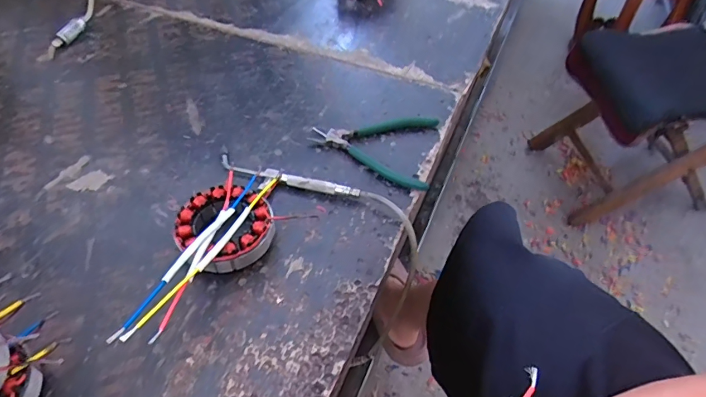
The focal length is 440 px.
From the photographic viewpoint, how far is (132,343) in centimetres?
35.0

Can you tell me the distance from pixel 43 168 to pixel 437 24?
0.603 metres

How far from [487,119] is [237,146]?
107.5 cm

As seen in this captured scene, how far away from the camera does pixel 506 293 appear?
1.295 ft

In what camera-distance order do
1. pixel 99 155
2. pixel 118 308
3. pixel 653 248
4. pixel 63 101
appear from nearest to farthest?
pixel 118 308
pixel 99 155
pixel 63 101
pixel 653 248

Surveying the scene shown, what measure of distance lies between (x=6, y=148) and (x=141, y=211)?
0.205 metres

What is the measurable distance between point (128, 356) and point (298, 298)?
0.139 meters

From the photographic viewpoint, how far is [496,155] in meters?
1.335

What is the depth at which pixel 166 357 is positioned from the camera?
0.344 m

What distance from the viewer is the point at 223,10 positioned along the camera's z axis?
0.744m

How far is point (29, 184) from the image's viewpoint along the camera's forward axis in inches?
18.36

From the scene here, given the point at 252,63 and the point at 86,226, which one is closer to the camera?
the point at 86,226

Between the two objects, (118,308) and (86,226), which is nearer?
(118,308)

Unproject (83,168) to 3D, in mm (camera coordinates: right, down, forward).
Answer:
(-298, -33, 487)

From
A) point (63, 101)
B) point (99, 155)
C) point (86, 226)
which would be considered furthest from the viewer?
point (63, 101)

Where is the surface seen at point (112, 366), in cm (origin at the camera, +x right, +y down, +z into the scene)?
(-18.4, 12.9, 33.8)

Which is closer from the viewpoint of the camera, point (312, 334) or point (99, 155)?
point (312, 334)

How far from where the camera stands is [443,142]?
1.769 feet

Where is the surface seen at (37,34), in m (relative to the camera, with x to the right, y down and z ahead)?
(-0.476, -0.247, 0.664)

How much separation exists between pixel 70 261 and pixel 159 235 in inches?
3.05

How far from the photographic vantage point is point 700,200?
1.191 meters

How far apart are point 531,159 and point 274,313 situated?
1148 mm

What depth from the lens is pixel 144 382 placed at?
33.1cm
